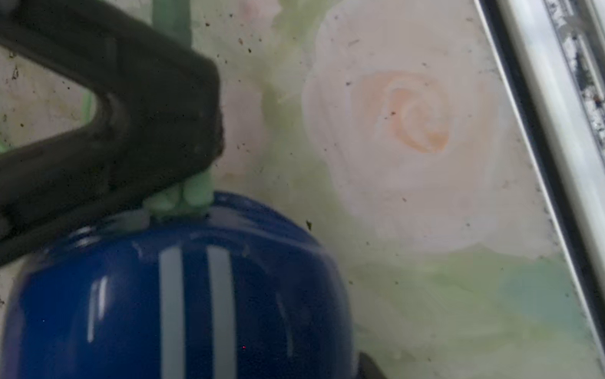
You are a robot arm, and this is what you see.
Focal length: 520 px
By my estimate, the point at (547,139) is 0.170 meters from the camera.
The point at (44,281) appears at a camera distance of 0.069 meters.
In terms of distance to the camera, between the point at (483,17) and the point at (328,220) the larger belongs to the point at (328,220).
The camera sees the point at (588,117) at a depth of 0.166 meters.
Looking through the camera, the point at (411,178) is about 0.182 meters away.
The distance from the camera to the point at (378,88) comes out to 0.178 meters.
